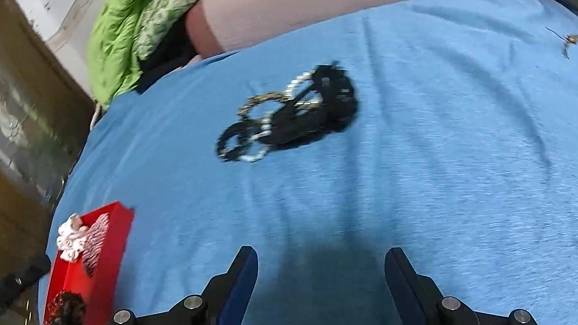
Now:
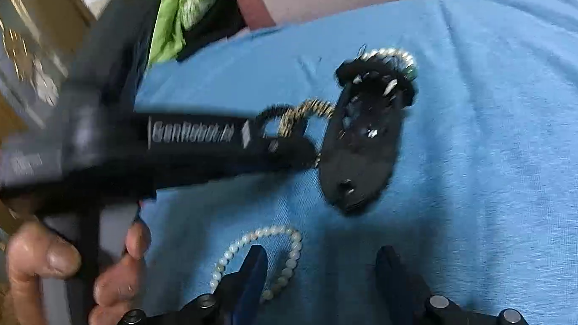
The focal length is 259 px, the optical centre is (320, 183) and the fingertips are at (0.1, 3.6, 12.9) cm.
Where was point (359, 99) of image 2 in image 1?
[295, 113]
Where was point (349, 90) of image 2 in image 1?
[291, 107]
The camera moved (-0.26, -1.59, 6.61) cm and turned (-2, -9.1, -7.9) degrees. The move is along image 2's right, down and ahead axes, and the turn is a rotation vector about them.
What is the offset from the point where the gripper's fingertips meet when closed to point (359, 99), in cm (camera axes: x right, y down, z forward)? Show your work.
In image 1: (295, 113)
Lens distortion: too large to triangulate
Depth: about 15.1 cm
Right of the camera: about 2.4 cm
Down from the camera: about -5.1 cm
From the fingertips = (right, down, depth) - fingertips = (2.4, -5.1, 15.1) - (0.1, 3.6, 12.9) = (2.3, -8.7, 2.2) cm
Would the fingertips close on that exact spot? no
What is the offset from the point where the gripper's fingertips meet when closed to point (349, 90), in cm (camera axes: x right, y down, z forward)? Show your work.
In image 1: (291, 107)
Lens distortion: too large to triangulate
Depth: about 15.2 cm
Right of the camera: about 1.8 cm
Down from the camera: about -5.7 cm
From the fingertips = (right, down, depth) - fingertips = (1.8, -5.7, 15.2) - (0.1, 3.6, 12.9) = (1.7, -9.3, 2.3) cm
Would the fingertips close on that exact spot? no
